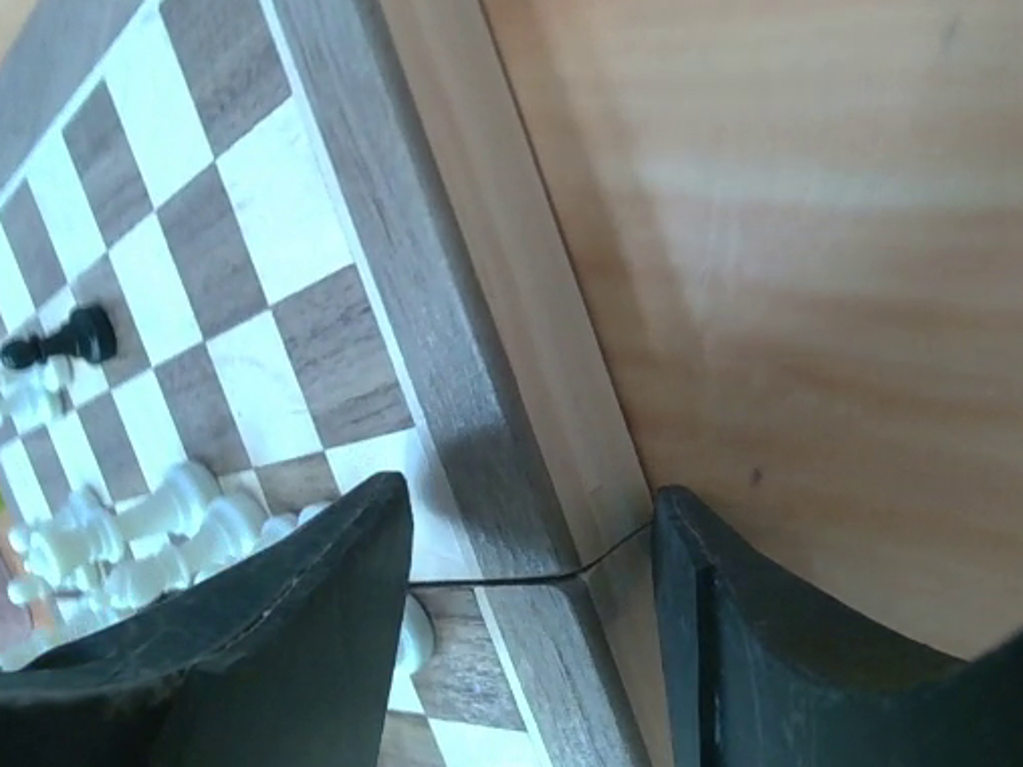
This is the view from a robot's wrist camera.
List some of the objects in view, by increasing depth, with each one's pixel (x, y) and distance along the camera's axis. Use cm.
white chess piece: [231, 527]; 20.2 cm
white chess piece: [178, 505]; 21.4 cm
black chess piece: [89, 336]; 22.2 cm

